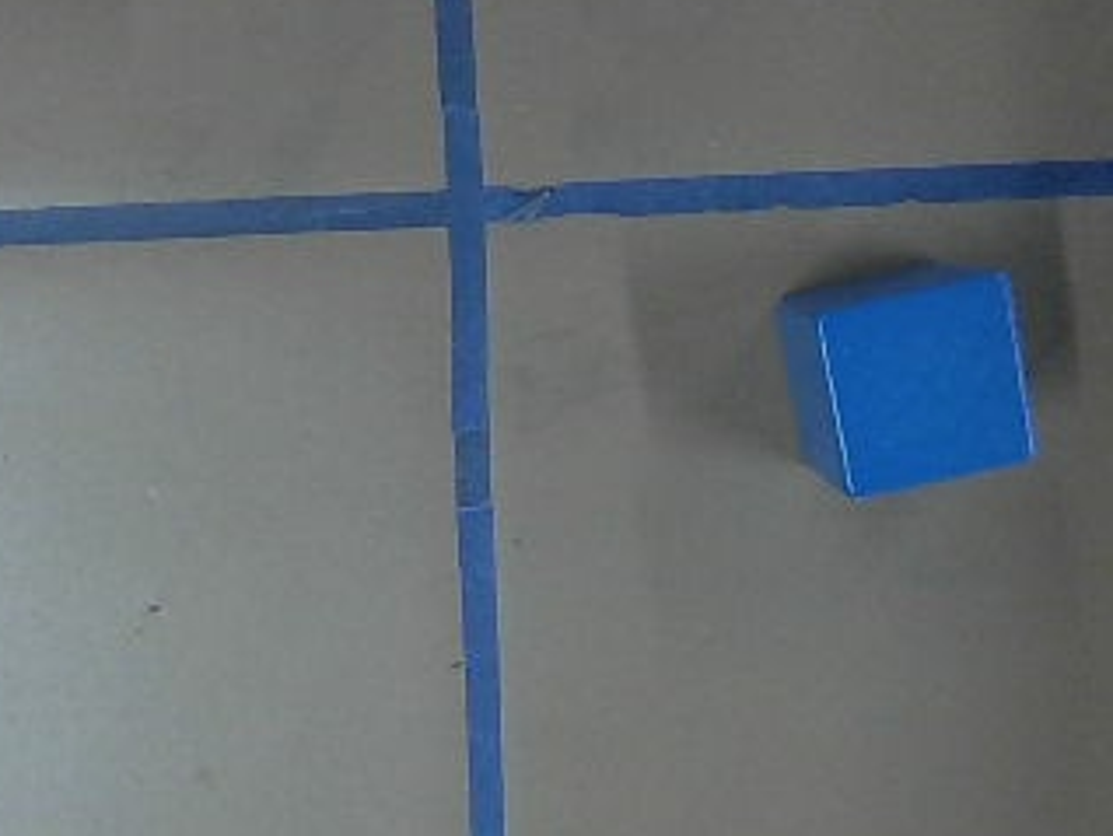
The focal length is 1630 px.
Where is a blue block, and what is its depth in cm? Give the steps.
Location: (908, 372)
Edges: (797, 401), (1020, 356)
Apparent size = √((1020 - 797)² + (401 - 356)²) = 227 px
Physical size ≈ 5.7 cm
Depth = focal length · physical size / apparent size = 1630 · 5.7 / 227 = 40.9 cm
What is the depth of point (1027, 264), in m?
0.45
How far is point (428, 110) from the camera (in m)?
0.44
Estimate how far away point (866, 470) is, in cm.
41.2
